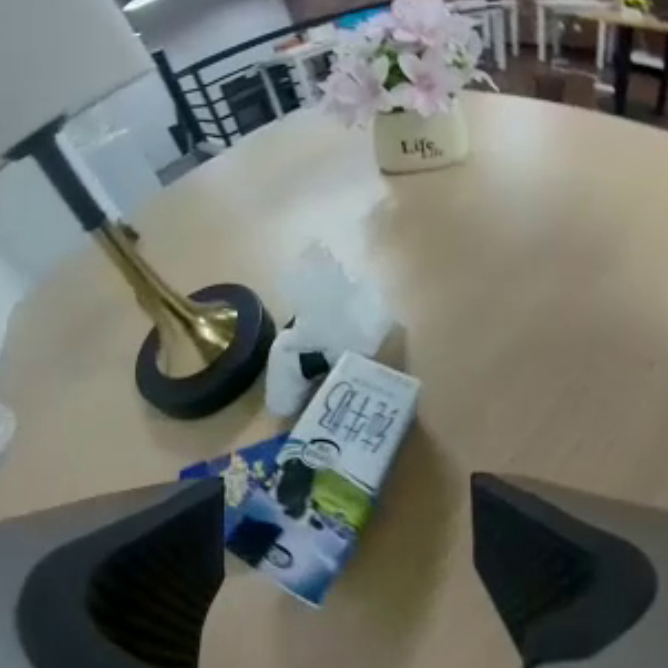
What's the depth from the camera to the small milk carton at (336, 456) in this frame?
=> Around 15.0 cm
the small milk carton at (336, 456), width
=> Around 4.9 cm
